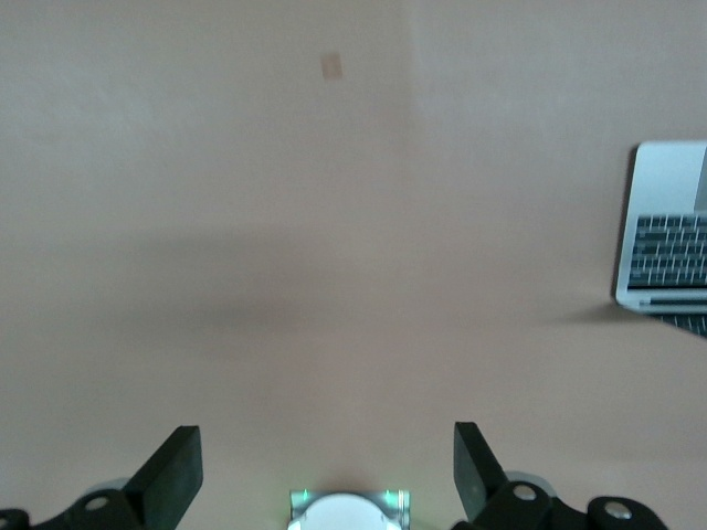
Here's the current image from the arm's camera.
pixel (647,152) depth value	52.7 cm.
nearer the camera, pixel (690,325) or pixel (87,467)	Pixel (690,325).
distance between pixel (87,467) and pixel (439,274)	64.0 cm.
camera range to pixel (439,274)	57.9 cm.
